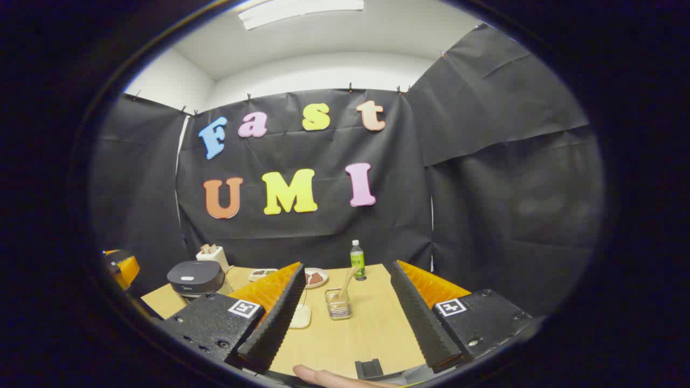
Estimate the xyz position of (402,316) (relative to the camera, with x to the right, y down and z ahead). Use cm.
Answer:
(19.2, 45.1, 42.5)

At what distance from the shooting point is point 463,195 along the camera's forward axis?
0.780 m

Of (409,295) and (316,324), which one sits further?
(316,324)

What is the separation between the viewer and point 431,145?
96.0 cm

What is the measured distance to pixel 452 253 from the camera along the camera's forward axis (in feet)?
2.880

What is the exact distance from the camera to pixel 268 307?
0.073 m

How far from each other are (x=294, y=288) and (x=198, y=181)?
4.428ft

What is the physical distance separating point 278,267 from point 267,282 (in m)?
1.125

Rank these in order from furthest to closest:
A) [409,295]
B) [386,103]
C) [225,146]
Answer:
[386,103]
[225,146]
[409,295]

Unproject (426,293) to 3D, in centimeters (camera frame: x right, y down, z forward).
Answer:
(5.3, 7.1, 8.7)

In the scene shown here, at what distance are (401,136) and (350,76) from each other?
0.788 meters

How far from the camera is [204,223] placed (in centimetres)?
91.4

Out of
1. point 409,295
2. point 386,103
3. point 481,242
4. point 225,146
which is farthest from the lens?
point 386,103

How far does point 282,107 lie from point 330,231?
1069 millimetres

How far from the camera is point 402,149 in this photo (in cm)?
110.1

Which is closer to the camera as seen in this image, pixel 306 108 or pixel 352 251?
pixel 352 251

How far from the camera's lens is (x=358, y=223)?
1108mm

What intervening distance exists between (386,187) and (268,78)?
1.923 meters

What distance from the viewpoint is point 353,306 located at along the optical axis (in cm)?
53.0

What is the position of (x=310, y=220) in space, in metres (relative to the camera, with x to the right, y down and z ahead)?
(-0.228, 0.159, 1.097)

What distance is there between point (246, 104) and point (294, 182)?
852 millimetres

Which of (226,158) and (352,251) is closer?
(352,251)

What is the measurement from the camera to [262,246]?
1030 mm
